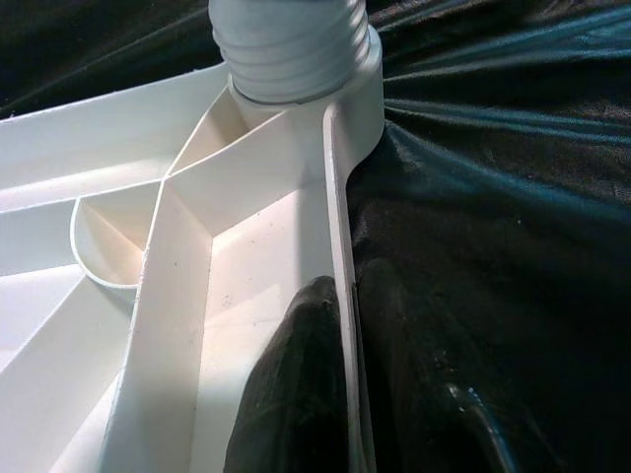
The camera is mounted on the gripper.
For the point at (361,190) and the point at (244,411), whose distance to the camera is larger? point at (361,190)
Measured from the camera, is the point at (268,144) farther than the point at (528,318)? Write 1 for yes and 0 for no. 1
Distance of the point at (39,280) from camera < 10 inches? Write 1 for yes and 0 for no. 1
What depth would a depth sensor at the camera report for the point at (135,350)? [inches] 4
